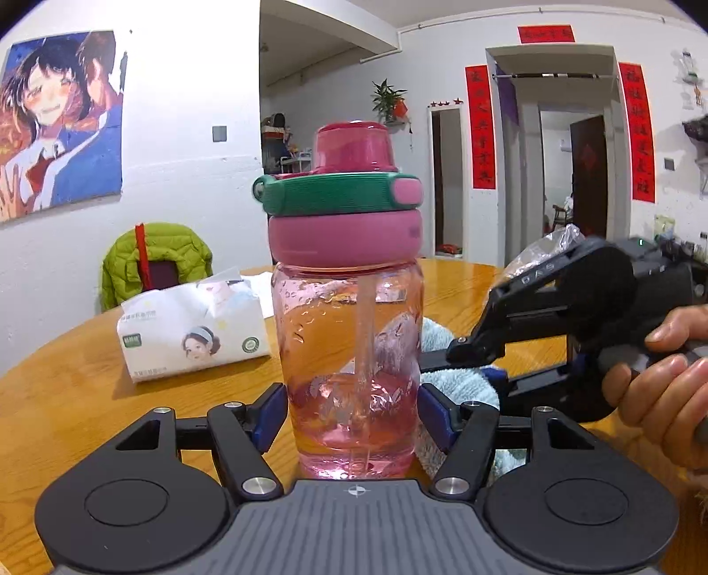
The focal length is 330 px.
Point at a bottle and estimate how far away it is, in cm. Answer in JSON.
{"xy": [345, 226], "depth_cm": 9.8}
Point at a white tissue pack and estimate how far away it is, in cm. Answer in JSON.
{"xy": [210, 322], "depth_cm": 30.6}
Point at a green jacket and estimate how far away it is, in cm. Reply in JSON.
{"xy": [173, 242], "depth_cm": 124.0}
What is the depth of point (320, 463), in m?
0.130
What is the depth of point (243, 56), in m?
1.407
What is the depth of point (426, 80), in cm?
241.5
